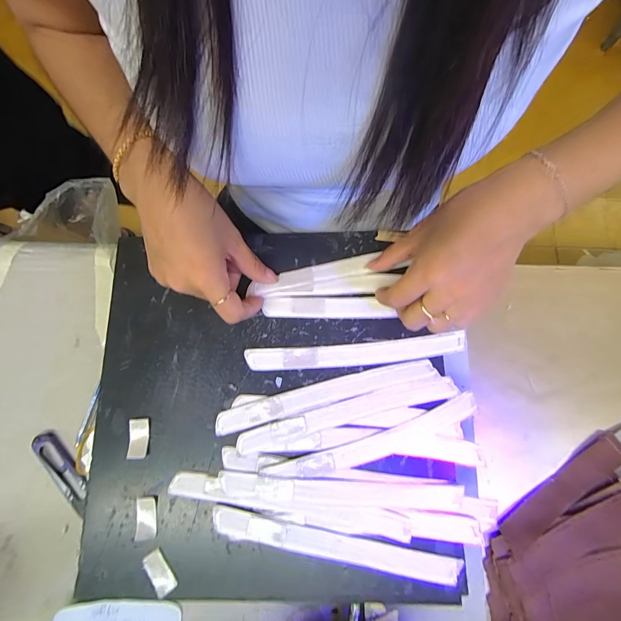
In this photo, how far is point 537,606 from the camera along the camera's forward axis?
10.77 inches

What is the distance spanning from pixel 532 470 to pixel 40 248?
1.839 ft

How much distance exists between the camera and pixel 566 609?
10.57 inches

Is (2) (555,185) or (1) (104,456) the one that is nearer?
(2) (555,185)

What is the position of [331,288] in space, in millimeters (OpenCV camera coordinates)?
(20, -20, 309)

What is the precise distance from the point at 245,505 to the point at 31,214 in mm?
466

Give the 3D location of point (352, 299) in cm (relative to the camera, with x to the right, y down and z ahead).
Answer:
(3.8, -1.0, 30.5)

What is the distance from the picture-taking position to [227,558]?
0.26 m

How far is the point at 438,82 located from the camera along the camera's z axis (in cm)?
15.7

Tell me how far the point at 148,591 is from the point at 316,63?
14.69 inches

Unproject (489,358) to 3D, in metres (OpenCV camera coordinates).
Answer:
(0.182, 0.049, 0.338)

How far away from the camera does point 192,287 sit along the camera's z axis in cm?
24.9

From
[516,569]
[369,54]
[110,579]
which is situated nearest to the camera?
[369,54]

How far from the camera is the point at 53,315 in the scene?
35.6 cm

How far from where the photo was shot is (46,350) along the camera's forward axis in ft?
1.13

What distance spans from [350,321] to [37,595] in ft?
1.20

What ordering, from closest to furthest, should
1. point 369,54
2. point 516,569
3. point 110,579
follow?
point 369,54
point 110,579
point 516,569

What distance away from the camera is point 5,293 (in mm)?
357

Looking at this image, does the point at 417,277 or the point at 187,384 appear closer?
the point at 417,277

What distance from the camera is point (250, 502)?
0.27 meters

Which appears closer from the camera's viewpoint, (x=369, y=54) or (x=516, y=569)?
(x=369, y=54)

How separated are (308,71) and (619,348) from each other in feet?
1.30

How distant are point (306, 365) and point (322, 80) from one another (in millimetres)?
206
